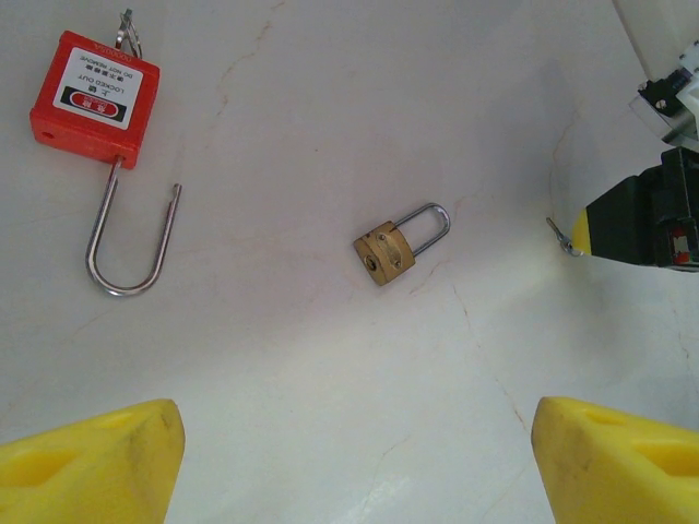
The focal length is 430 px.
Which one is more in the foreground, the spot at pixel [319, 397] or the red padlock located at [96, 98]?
red padlock located at [96, 98]
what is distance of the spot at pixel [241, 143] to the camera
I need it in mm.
227
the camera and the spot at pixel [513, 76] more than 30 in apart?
No
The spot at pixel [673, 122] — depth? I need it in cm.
26.9
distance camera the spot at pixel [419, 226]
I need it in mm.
273
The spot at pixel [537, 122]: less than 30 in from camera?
Yes
